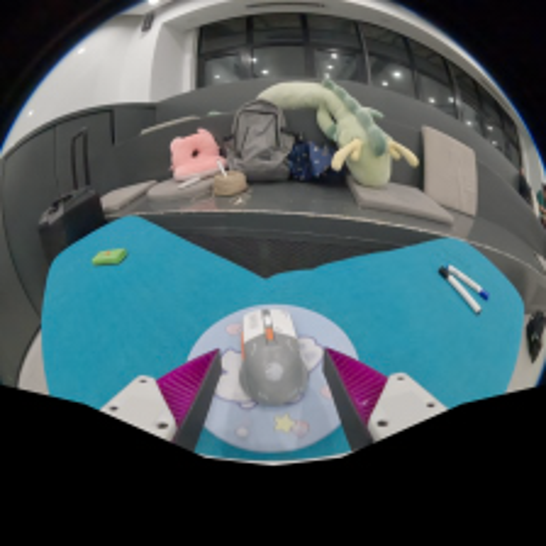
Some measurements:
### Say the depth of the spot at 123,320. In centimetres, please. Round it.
Around 28 cm.

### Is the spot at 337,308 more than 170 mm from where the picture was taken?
Yes

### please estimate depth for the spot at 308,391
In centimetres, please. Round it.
Looks like 20 cm.

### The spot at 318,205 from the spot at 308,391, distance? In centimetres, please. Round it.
Somewhere around 62 cm.

